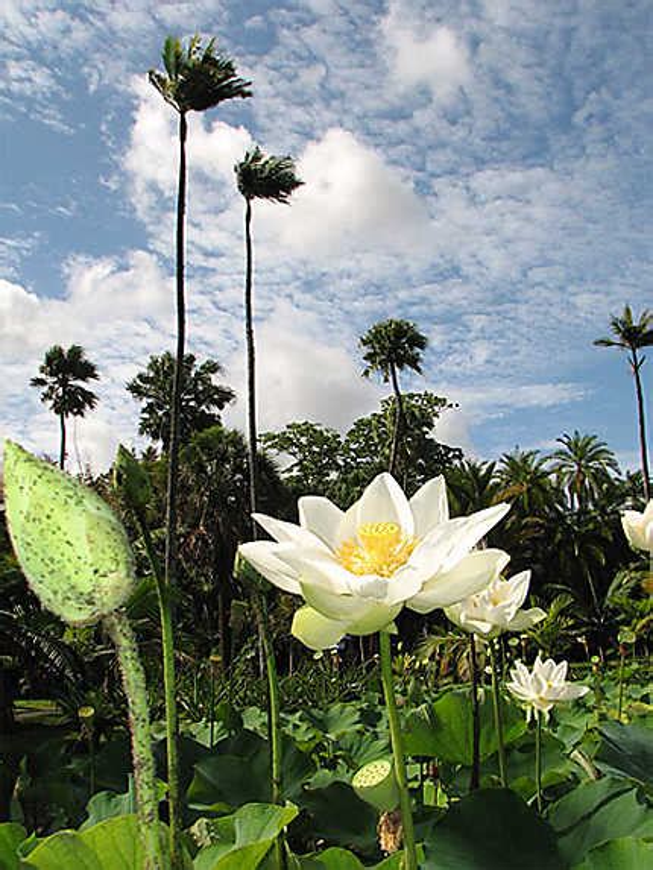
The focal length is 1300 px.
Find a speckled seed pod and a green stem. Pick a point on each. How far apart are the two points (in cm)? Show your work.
Speckled seed pod: at (377, 784), depth ≈ 220.1 cm
Green stem: at (169, 693), depth ≈ 191.4 cm
Offset across the image ≈ 38.2 cm
Depth offset = 220.1 - 191.4 = 28.7 cm
Distance = √(offset across the image² + depth offset²) = √(38.2² + 28.7²) = 47.8 cm
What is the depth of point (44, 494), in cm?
151.8
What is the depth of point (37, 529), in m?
1.521
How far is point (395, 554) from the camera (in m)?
2.292
